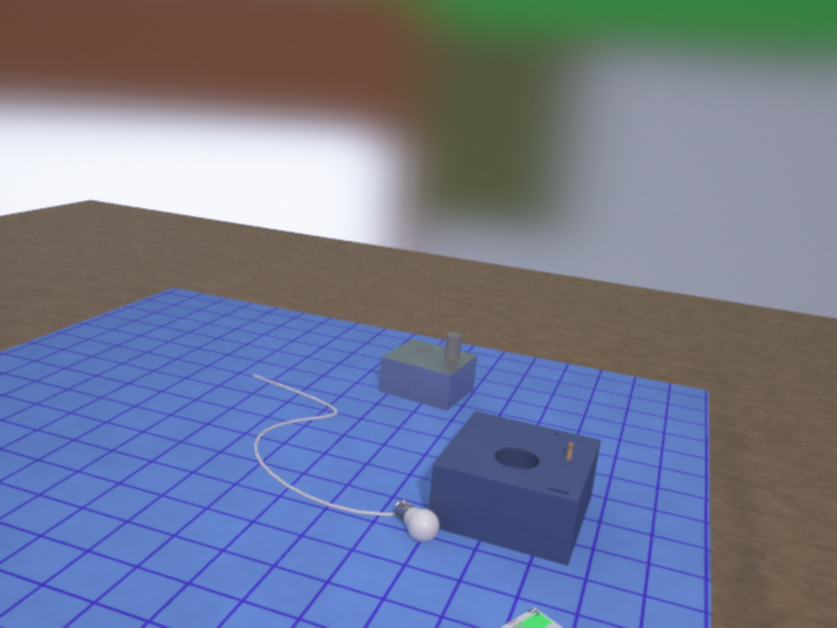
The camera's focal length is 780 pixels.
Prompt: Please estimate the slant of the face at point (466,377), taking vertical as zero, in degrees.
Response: 0

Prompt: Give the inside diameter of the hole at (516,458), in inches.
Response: 1.7

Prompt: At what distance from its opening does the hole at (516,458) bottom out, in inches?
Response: 0.8

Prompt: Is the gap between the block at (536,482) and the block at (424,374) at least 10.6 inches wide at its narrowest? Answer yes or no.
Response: no

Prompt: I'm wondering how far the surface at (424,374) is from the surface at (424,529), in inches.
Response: 12.7

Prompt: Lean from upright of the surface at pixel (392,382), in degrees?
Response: 0

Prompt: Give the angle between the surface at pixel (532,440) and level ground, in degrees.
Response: 0

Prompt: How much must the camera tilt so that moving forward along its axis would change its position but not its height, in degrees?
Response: 18

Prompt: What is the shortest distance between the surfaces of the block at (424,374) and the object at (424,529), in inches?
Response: 10.3

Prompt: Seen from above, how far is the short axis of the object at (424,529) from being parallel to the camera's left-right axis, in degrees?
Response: 39

